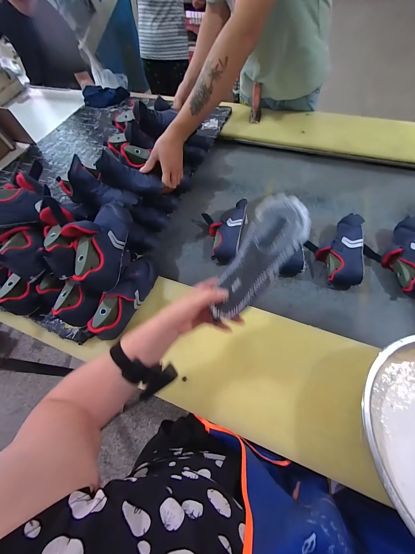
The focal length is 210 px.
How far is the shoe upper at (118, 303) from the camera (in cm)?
52.1
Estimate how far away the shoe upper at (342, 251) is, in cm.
62.4
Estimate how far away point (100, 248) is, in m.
0.43
